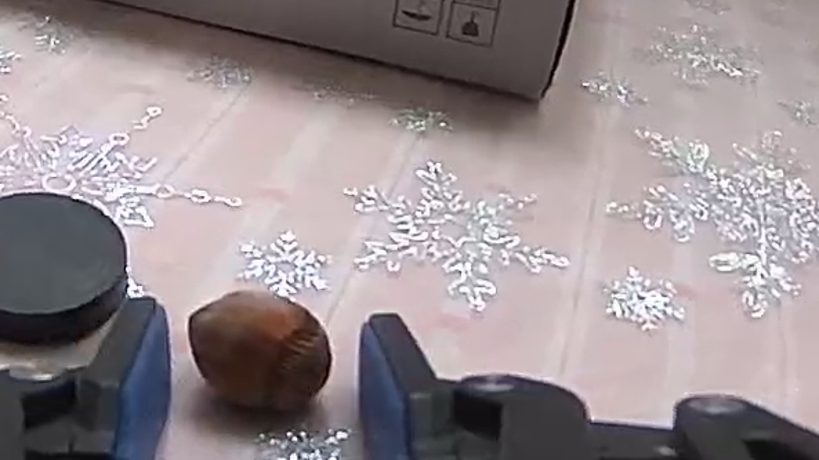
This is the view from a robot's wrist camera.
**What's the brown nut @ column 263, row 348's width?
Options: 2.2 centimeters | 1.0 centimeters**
2.2 centimeters

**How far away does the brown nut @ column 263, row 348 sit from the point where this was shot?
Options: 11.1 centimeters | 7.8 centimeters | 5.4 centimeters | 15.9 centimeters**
15.9 centimeters

